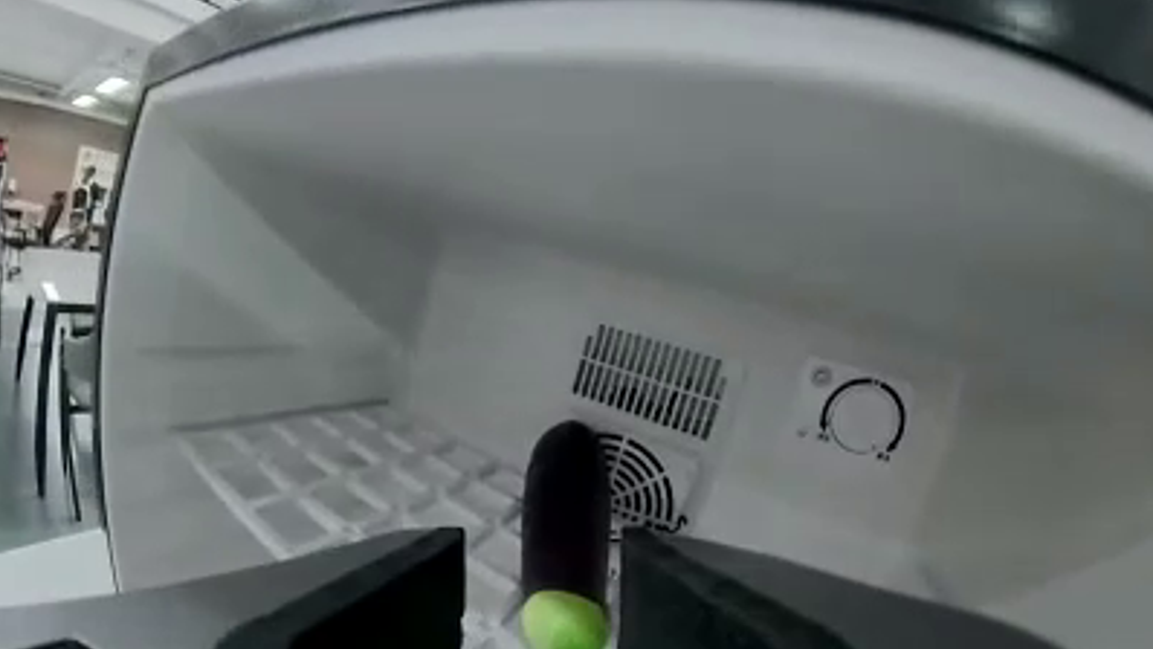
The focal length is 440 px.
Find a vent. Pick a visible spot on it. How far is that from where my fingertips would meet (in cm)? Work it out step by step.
Where the fingertips would meet: at (517, 515), depth: about 10.7 cm
Vent: at (673, 386), depth: about 24.3 cm
Ahead = object depth - fingertip depth = 24.3 - 10.7 = 13.6 cm
Right of the fingertips: about 8.1 cm
Down from the fingertips: about -0.9 cm
Total distance = sqrt(ahead^2 + right^2 + down^2) = sqrt(13.6^2 + 8.1^2 + (-0.9)^2) = 15.9 cm
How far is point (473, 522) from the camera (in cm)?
19.7
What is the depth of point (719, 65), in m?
0.046
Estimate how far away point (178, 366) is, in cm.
17.6
